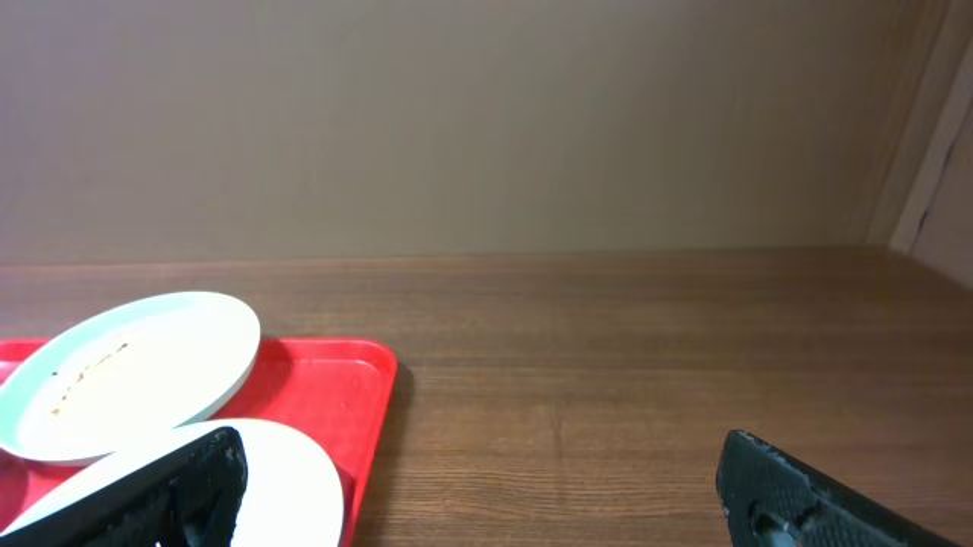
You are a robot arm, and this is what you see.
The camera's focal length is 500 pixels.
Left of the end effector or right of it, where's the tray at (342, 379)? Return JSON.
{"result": "left"}
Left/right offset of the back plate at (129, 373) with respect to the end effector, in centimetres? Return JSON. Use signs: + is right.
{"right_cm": -29.4}
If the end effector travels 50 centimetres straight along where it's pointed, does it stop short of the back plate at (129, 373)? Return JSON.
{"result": false}
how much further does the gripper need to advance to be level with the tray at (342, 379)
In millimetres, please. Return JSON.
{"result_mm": 258}
